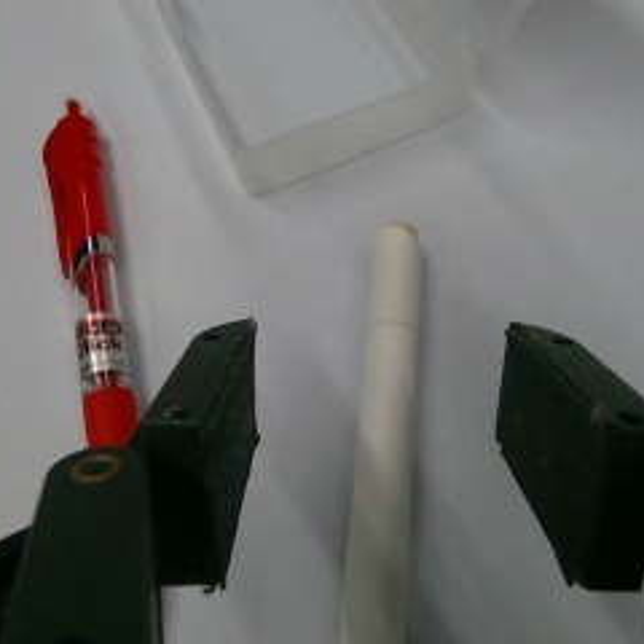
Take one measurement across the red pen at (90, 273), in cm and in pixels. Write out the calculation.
Real size ≈ 1.2 cm
Edge pixels: (67, 277), (115, 269)
Size in the image = √((115 - 67)² + (277 - 269)²) = 49 px
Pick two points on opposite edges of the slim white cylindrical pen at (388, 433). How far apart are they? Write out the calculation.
Real size ≈ 1.2 cm
Edge pixels: (357, 432), (410, 435)
Size in the image = √((410 - 357)² + (435 - 432)²) = 53 px
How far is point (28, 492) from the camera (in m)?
0.137
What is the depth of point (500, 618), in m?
0.120
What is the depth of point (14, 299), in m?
0.158
